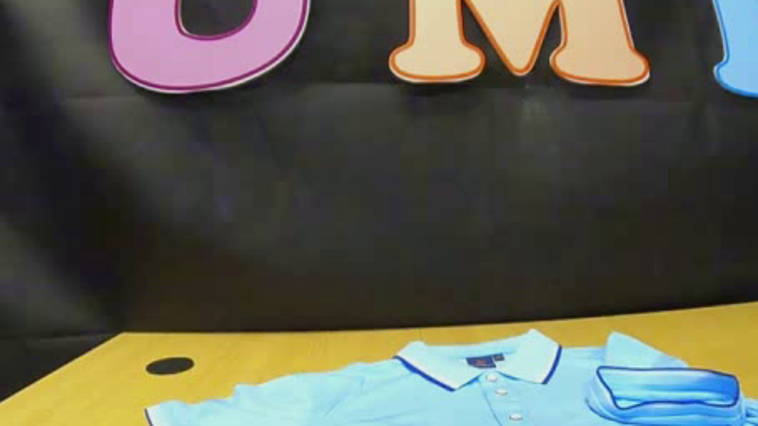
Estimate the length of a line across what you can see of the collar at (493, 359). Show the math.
True size ≈ 14.0 cm
Opposite edges: (408, 366), (560, 354)
Size in the image = √((560 - 408)² + (366 - 354)²) = 152 px
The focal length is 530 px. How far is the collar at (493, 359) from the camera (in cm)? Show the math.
Distance = focal length × true size / size in the image = 530 × 14.0 / 152 = 48.8 cm
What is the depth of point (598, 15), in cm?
58.9
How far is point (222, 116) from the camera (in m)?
0.581
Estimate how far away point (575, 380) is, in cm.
41.3
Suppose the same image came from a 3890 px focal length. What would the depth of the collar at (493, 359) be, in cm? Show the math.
Distance = focal length × true size / size in the image = 3890 × 14.0 / 152 = 358.3 cm
